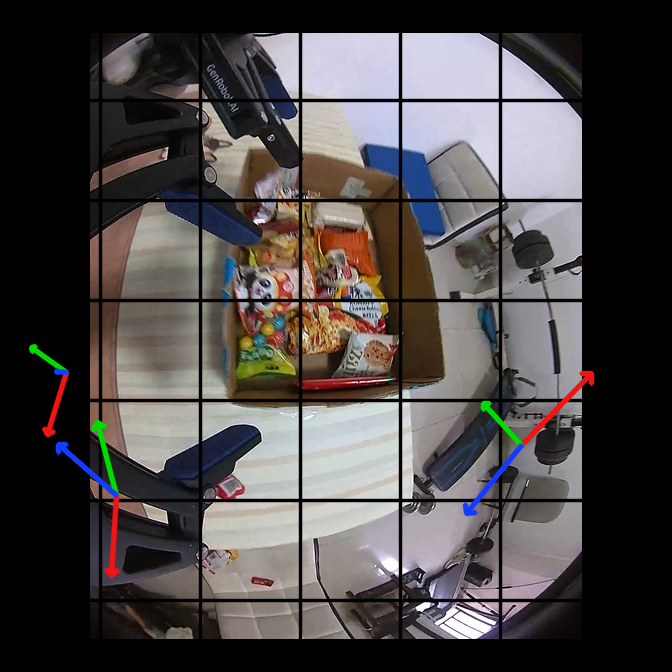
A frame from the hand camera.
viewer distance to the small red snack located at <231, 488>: 23.3 centimeters
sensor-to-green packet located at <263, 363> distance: 26.7 centimeters
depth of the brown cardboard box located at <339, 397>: 23.5 centimeters
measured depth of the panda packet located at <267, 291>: 24.9 centimeters
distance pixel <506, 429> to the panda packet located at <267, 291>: 220.7 centimeters
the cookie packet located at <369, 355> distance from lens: 29.6 centimeters
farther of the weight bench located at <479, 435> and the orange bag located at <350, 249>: The weight bench
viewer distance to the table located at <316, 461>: 30.1 centimeters
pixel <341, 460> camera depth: 31.3 centimeters
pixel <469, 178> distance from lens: 66.8 centimeters
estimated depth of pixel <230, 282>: 19.6 centimeters
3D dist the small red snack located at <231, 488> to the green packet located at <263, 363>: 17.4 centimeters
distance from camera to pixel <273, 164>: 27.6 centimeters
